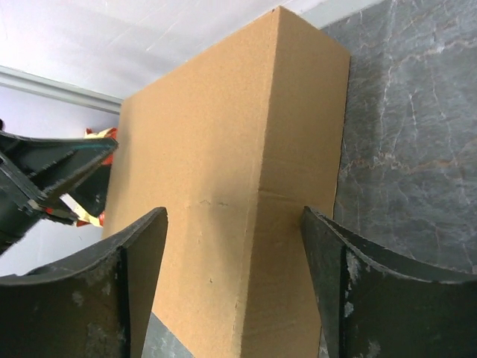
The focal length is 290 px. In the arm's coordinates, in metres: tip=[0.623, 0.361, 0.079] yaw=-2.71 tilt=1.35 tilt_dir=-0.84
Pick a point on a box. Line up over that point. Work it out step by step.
Box: pixel (231, 141)
Where the gripper would land: (232, 215)
Gap right in the picture ≈ 0.004 m
Gap up in the picture ≈ 0.039 m
Picture right, in the arm's axes = (cos(yaw), sin(yaw)) = (cos(-2.71), sin(-2.71)) = (-0.908, -0.418)
Picture up, in the arm's axes = (-sin(yaw), cos(yaw)) = (0.418, -0.908)
Move = gap right · picture right + gap up · picture up = 0.004 · (-0.908, -0.418) + 0.039 · (0.418, -0.908) = (0.013, -0.037) m
Goal = tip + move = (0.623, 0.361) + (0.013, -0.037) = (0.636, 0.324) m
Length of the move = √(0.013² + (-0.037)²) = 0.039 m
Lined up before the move (within 0.02 m)? 0.039 ≥ 0.02, so no
